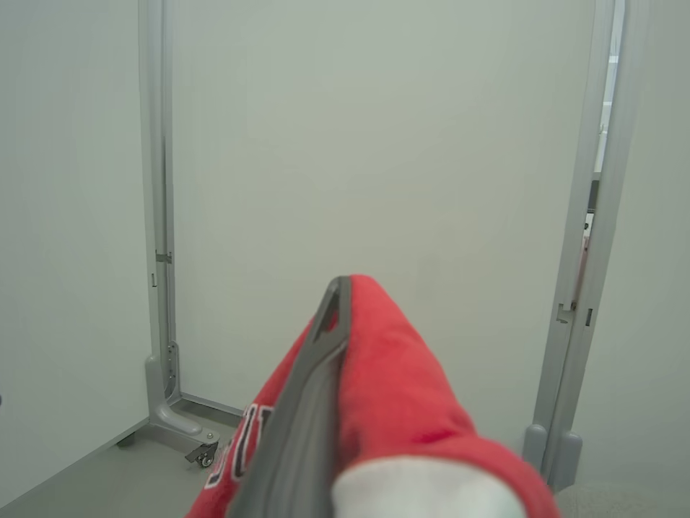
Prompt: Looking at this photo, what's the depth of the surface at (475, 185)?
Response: 72.6 centimetres, roughly.

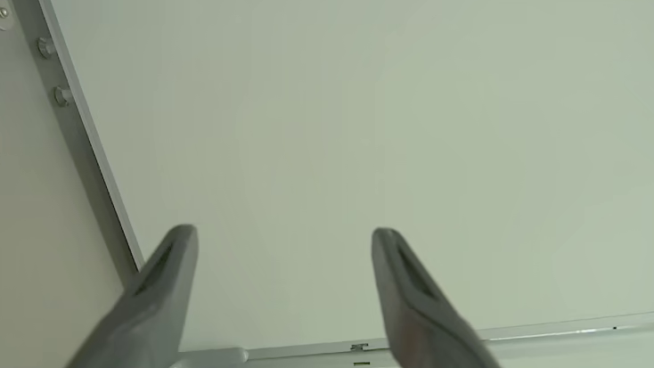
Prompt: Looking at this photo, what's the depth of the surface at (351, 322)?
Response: 89.2 centimetres, roughly.

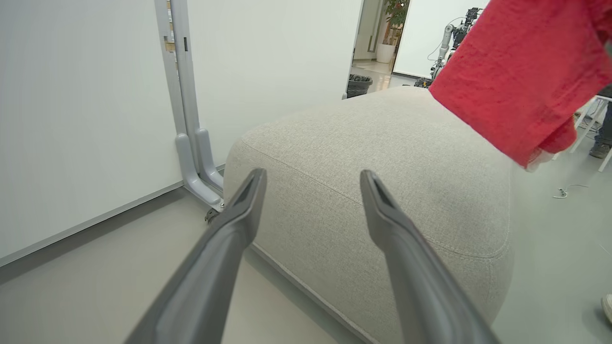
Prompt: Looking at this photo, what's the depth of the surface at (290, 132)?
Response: 50.3 centimetres, roughly.

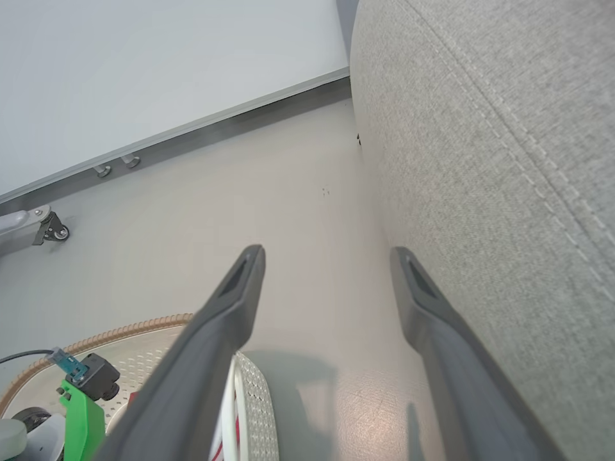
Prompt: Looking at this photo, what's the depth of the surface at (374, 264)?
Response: 46.6 centimetres, roughly.

